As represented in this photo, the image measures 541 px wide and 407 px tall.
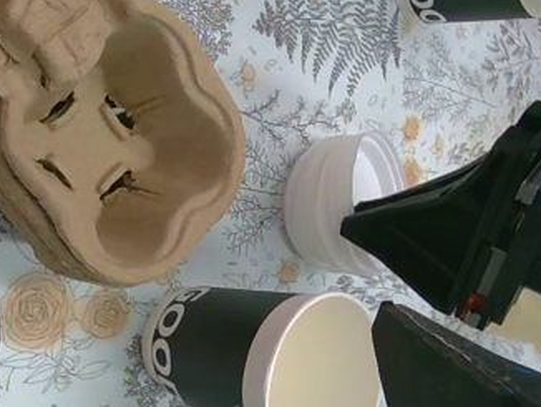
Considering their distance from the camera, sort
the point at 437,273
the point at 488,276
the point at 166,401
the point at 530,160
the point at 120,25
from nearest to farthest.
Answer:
the point at 120,25
the point at 530,160
the point at 488,276
the point at 437,273
the point at 166,401

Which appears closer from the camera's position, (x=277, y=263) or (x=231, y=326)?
(x=231, y=326)

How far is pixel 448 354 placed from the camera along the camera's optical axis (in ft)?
0.367

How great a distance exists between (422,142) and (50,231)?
1.239ft

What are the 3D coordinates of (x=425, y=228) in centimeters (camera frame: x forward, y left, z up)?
(34.4, -7.8, -1.3)

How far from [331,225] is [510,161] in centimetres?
12.2

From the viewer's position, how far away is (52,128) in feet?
0.907

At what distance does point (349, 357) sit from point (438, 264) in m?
0.067

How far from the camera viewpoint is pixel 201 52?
28.5cm

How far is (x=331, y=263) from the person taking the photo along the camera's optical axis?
410mm

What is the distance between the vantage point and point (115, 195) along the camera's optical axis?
297 mm

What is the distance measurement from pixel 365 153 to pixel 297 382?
0.181m

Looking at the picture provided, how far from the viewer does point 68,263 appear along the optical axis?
0.817 feet

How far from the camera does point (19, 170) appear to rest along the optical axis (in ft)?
0.743

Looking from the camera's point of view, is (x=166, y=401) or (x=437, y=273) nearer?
(x=437, y=273)

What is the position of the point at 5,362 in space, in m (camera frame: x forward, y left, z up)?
(0.299, 0.128, -0.077)

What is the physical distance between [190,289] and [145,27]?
153 millimetres

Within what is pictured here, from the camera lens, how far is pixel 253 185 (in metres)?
0.414

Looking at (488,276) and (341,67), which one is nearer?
(488,276)

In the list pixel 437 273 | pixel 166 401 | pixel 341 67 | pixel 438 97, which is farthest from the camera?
pixel 438 97

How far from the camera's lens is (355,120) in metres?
0.487

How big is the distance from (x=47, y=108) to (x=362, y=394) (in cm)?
20.7

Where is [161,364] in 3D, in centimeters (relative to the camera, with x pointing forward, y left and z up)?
(34.1, 5.8, -8.6)
